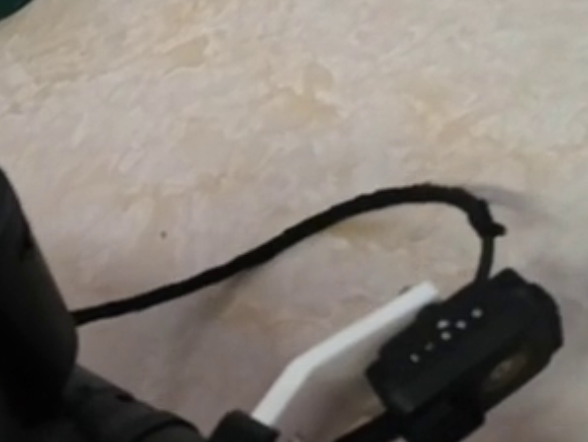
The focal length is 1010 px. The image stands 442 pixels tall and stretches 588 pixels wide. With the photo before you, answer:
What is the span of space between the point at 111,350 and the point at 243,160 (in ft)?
0.365

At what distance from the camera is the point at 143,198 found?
506mm

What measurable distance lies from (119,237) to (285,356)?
143mm

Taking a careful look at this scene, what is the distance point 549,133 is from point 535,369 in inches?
5.32

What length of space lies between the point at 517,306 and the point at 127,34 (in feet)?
1.396

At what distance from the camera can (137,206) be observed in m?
0.504

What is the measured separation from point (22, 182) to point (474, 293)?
0.375m

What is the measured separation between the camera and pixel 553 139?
38.9 centimetres

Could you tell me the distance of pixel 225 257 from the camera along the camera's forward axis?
44.3cm

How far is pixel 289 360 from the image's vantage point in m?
0.385

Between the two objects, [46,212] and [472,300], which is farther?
[46,212]

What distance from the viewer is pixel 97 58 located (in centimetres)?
63.3

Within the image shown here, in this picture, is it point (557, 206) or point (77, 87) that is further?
point (77, 87)

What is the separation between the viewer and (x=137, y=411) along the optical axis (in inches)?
11.05

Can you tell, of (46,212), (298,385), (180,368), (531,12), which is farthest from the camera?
(46,212)

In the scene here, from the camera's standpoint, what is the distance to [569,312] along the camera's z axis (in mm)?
335

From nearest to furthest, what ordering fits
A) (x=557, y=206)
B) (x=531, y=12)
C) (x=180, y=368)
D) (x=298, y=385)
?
(x=298, y=385), (x=557, y=206), (x=180, y=368), (x=531, y=12)

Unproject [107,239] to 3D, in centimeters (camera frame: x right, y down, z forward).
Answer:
(-9.4, 0.9, 50.0)

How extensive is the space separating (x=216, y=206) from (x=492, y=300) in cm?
22.2

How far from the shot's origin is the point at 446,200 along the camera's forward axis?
0.395 metres

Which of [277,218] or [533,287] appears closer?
[533,287]

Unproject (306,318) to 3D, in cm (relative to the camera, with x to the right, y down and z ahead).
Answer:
(0.5, 3.8, 39.4)

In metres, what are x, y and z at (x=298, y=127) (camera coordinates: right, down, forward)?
(0.002, -0.044, 0.477)
